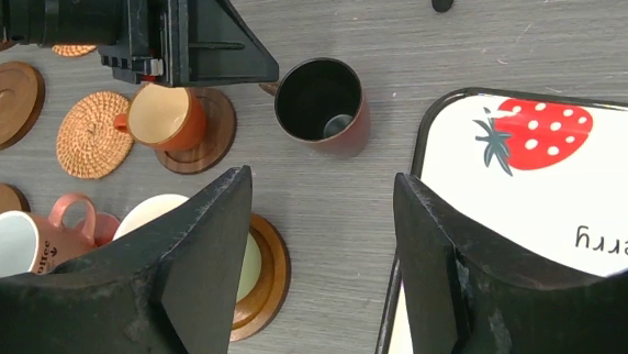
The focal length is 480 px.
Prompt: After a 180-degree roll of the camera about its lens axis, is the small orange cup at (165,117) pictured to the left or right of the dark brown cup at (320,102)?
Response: right

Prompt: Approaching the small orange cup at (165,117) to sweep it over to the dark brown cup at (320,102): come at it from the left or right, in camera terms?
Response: left

